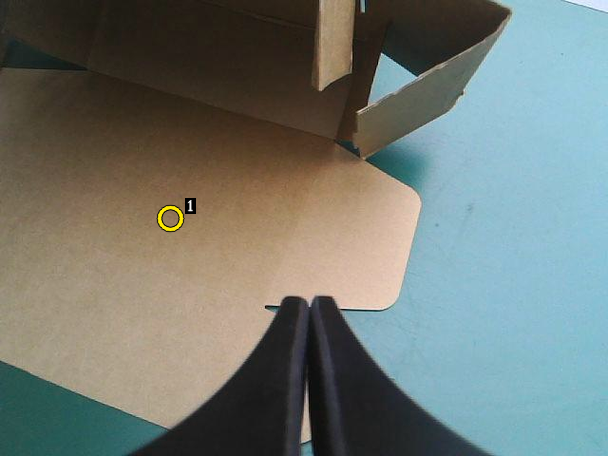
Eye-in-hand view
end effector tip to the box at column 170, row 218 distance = 31.2 centimeters.
